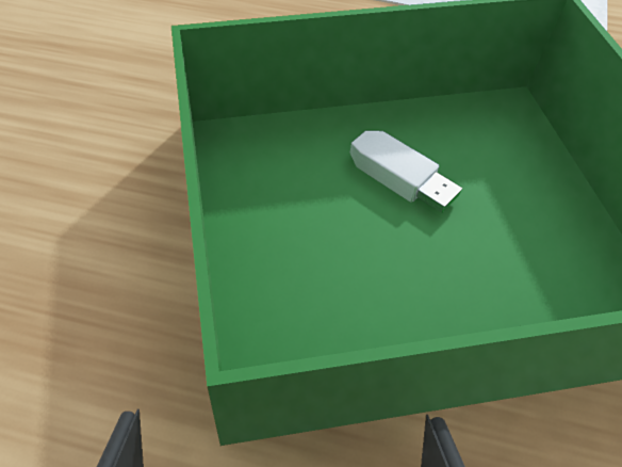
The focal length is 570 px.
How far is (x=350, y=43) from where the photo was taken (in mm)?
228

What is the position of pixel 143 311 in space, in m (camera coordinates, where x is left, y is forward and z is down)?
(0.058, 0.191, 0.027)

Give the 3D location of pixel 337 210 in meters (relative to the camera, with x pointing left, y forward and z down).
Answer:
(-0.010, 0.219, -0.009)

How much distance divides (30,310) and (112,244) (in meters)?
0.036

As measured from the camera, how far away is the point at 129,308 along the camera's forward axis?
192 millimetres

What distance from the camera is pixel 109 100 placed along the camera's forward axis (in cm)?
25.2

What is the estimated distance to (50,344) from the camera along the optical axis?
18.2cm

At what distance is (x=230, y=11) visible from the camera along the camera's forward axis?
297 mm

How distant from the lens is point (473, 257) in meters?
0.211

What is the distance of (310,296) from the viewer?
19.6cm

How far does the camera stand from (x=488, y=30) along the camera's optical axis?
238mm

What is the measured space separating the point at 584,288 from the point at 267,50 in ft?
0.477

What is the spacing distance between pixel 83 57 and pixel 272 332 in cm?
17.3

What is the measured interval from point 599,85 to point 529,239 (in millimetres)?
64
